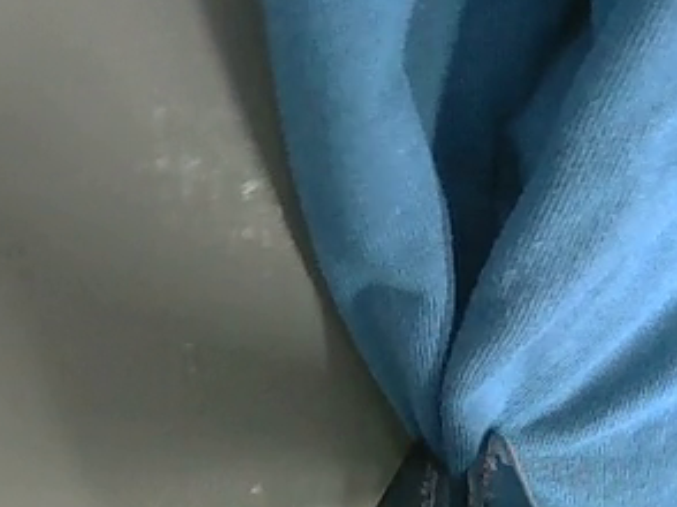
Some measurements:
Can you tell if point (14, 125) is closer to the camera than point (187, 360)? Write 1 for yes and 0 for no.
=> 1
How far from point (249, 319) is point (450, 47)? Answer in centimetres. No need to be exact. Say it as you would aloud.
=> Four centimetres.
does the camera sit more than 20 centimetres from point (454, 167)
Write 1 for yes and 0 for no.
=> 0
